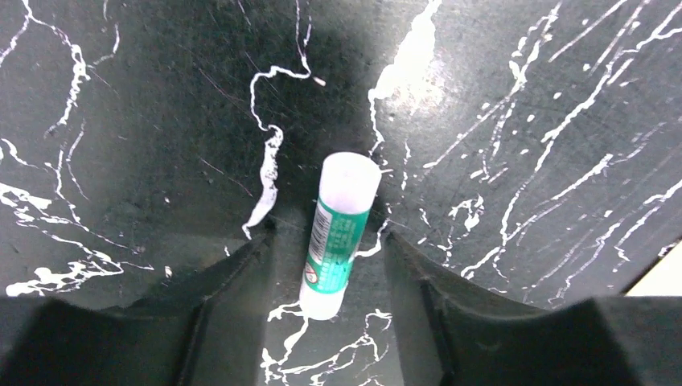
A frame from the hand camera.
[request] With the gripper opened to 40mm, will the glue stick fit between the fingers? Format: JSON
[reply] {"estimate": true}
